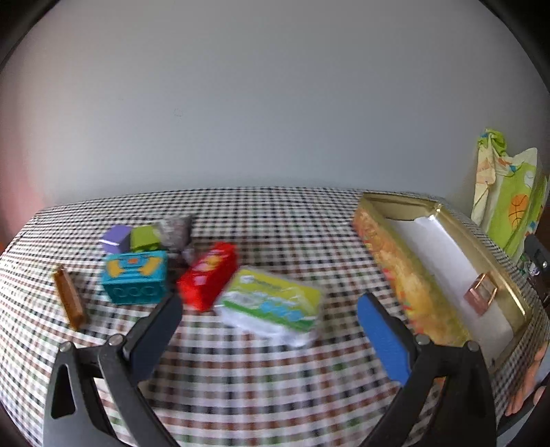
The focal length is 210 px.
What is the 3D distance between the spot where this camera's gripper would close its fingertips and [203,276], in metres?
0.059

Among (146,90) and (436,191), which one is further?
(436,191)

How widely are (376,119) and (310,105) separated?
0.494 feet

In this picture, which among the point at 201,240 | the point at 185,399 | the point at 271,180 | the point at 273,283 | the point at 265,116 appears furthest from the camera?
the point at 271,180

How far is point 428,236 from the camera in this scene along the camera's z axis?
0.927ft

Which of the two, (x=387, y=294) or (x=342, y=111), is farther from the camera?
(x=342, y=111)

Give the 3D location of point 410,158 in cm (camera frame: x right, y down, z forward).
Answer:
(34.7, -19.1, 41.0)

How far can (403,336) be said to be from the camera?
64 mm

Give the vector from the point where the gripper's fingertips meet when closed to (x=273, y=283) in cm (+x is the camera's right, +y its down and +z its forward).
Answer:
(0.3, 0.3, 3.2)

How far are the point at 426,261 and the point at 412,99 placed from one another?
1.205 ft

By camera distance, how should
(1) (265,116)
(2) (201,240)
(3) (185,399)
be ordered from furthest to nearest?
(1) (265,116) > (2) (201,240) > (3) (185,399)

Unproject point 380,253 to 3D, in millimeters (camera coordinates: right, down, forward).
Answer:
(131, 21, 224)

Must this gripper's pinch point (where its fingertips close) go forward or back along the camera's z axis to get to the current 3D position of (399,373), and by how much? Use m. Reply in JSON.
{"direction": "back", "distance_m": 0.074}

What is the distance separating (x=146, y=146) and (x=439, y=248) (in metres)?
0.534

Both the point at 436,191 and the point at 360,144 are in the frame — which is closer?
the point at 360,144

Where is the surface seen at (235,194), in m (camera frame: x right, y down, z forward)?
(-0.060, -0.073, 0.360)

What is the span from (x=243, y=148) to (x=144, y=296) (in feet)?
0.968

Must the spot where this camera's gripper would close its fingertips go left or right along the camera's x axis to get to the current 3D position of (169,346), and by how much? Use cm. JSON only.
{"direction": "left", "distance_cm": 8.0}

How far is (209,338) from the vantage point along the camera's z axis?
15.0 cm

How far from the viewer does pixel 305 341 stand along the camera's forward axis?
0.458 feet

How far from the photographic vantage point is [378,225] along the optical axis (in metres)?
0.228

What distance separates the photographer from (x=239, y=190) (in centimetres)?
37.2

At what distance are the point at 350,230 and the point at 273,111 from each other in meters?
0.239

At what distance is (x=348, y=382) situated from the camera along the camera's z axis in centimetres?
12.4

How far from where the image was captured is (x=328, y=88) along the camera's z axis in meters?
0.303

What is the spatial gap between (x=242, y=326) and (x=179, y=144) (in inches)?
12.73

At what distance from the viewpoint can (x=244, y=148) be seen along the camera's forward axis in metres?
0.354
